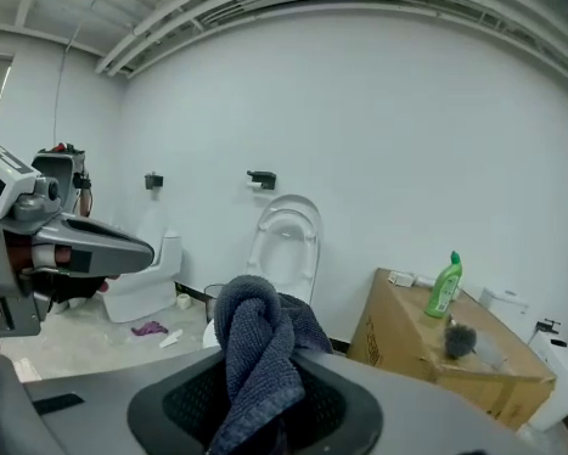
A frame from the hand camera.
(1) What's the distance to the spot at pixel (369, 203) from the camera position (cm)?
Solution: 102.1cm
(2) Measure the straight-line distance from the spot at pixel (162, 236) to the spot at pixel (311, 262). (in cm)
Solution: 105.6cm
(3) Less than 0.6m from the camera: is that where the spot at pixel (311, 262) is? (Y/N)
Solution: N
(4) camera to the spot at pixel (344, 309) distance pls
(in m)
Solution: 1.079m
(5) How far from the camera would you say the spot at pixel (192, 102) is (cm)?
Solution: 134.1cm
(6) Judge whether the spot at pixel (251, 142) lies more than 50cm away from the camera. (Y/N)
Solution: Y
